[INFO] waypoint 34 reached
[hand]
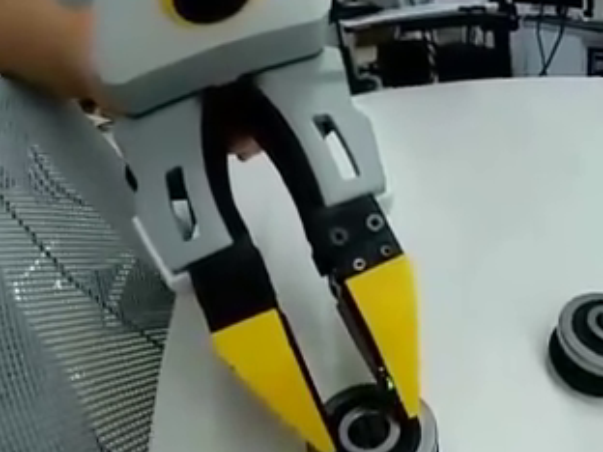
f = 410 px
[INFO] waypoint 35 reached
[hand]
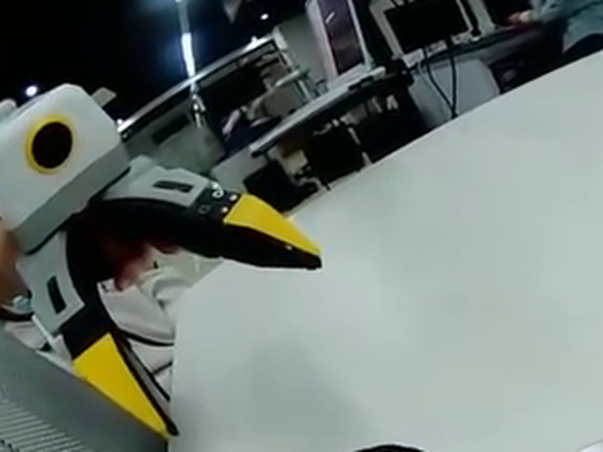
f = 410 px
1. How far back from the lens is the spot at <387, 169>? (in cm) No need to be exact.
52 cm.
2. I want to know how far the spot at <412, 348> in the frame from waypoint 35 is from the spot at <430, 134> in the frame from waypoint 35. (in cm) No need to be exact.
45 cm.
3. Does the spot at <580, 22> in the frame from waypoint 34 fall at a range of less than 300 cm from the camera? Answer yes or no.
Yes.
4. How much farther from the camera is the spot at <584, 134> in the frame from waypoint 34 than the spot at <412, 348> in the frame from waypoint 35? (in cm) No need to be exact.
12 cm.
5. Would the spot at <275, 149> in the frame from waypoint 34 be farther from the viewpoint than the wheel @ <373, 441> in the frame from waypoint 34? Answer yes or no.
Yes.
